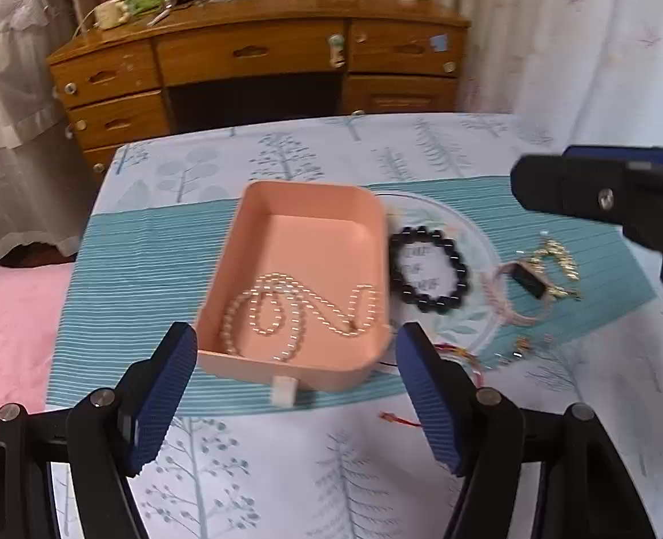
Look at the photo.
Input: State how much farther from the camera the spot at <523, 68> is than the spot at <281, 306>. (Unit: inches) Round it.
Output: ~12 inches.
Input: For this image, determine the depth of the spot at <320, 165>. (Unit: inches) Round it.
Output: ~16 inches.
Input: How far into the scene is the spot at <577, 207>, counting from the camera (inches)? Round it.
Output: ~3 inches.
